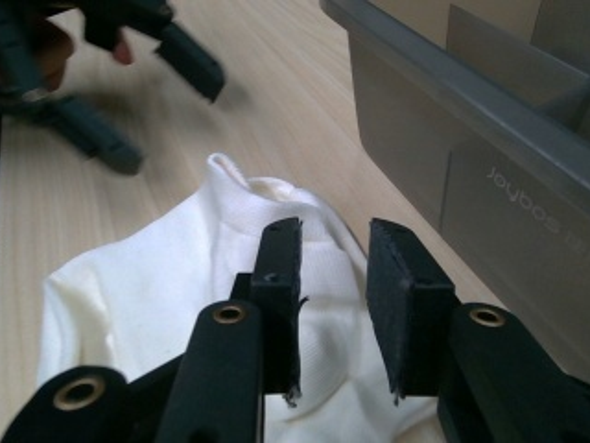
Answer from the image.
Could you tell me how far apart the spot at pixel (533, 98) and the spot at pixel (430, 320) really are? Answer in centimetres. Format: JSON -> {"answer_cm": 13.1}
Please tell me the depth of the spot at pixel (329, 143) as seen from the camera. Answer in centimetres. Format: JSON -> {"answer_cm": 20.8}
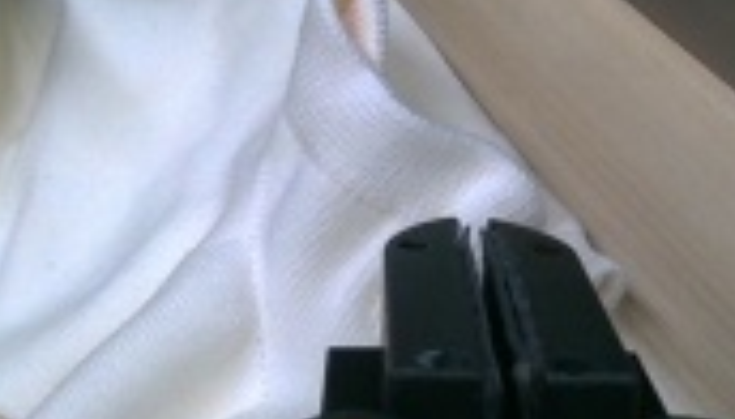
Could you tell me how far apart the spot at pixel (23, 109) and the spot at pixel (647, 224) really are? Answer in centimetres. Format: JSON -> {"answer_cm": 11.4}
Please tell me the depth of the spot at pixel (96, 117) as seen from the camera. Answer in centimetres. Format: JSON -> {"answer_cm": 16.3}
